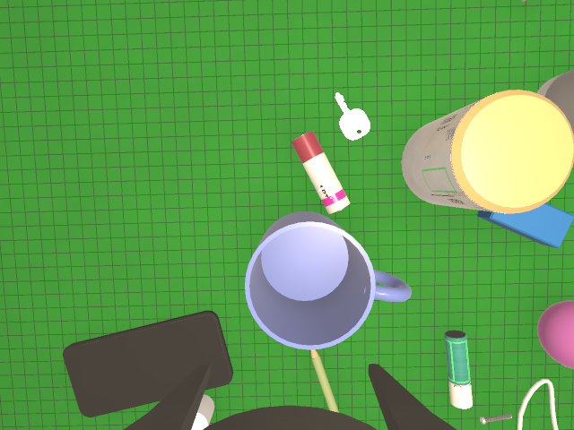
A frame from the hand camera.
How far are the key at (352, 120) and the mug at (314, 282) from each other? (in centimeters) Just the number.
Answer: 14.7
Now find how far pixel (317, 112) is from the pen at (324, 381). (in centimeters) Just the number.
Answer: 24.2
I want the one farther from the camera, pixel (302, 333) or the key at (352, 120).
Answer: key at (352, 120)
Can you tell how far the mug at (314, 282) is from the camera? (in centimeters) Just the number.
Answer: 33.5
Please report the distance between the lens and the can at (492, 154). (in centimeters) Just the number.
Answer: 22.0
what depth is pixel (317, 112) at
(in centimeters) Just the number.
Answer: 32.7
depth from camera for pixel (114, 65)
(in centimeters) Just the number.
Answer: 32.6
